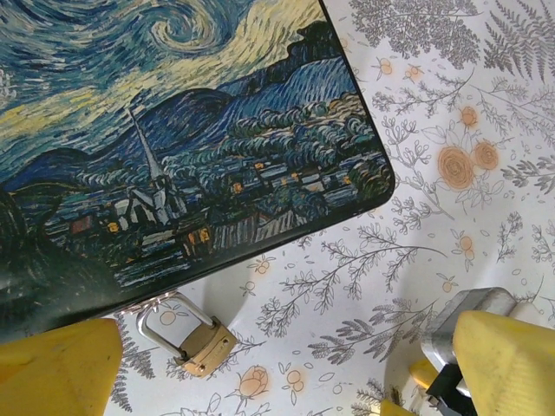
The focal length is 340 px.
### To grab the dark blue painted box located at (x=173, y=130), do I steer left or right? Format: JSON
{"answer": "left"}

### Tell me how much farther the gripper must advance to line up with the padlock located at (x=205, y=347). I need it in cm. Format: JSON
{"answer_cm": 5.8}

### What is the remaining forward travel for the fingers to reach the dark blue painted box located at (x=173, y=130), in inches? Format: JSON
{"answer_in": 2.5}

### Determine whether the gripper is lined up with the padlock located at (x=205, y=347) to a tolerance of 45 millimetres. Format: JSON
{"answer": false}

